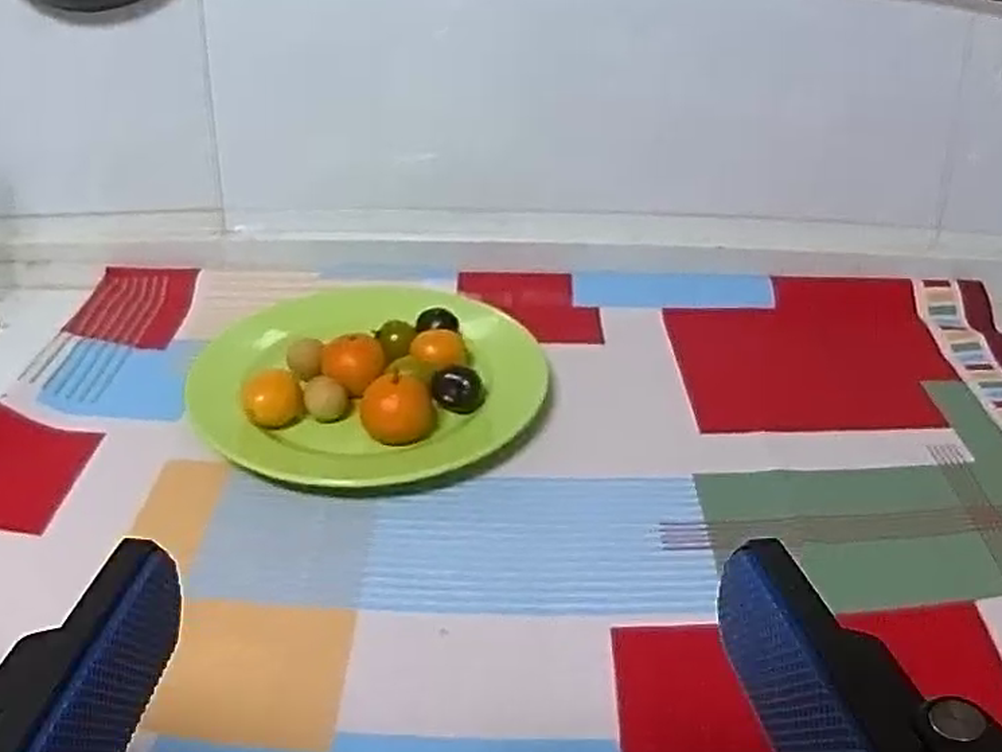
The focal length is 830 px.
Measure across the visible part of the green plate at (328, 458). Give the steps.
Real size ≈ 21.7 cm
Opposite edges: (186, 388), (548, 388)
Size in the image = 548 − 186 = 362 px
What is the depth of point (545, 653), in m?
0.33
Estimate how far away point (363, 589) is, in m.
0.36
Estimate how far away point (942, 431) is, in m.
0.46
